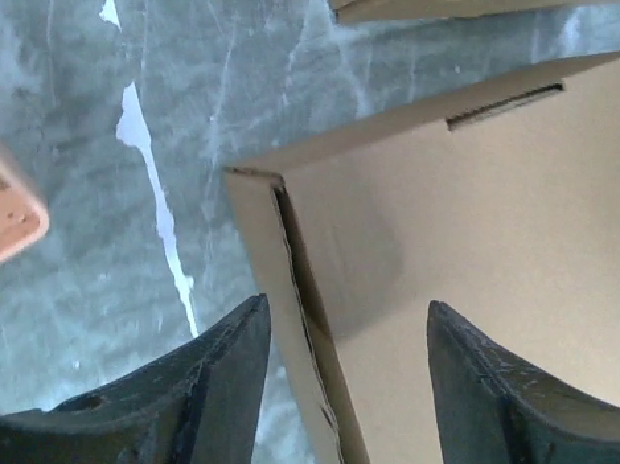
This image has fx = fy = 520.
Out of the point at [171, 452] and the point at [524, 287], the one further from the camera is the point at [524, 287].
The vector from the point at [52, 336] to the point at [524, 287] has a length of 17 centimeters.
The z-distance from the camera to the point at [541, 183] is 19 centimeters.
